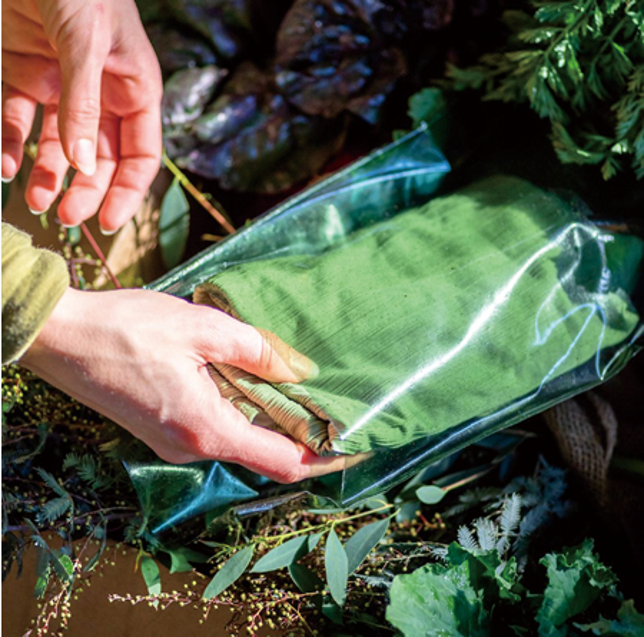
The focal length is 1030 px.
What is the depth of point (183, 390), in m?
0.474
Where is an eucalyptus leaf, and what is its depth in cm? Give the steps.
Location: (173, 225)
Opposite edges: (171, 268), (176, 178)
Span in the image = √((176 − 171)² + (268 − 178)²) = 90 px
Real span ≈ 6.1 cm
Distance from the camera = focal length × real span ÷ span in the image = 1030 × 6.1 ÷ 90 = 69.8 cm
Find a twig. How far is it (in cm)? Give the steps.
Location: (198, 195)
Opposite edges: (163, 151), (232, 232)
Span in the image = √((232 − 163)² + (232 − 151)²) = 106 px
Real span ≈ 7.2 cm
Distance from the camera = focal length × real span ÷ span in the image = 1030 × 7.2 ÷ 106 = 70.0 cm
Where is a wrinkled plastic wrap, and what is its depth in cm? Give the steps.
Location: (410, 319)
Opposite edges: (130, 470), (641, 242)
Span in the image = √((641 − 130)² + (470 − 242)²) = 560 px
Real span ≈ 29.2 cm
Distance from the camera = focal length × real span ÷ span in the image = 1030 × 29.2 ÷ 560 = 53.7 cm
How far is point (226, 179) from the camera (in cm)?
71.7
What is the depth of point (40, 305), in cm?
46.2
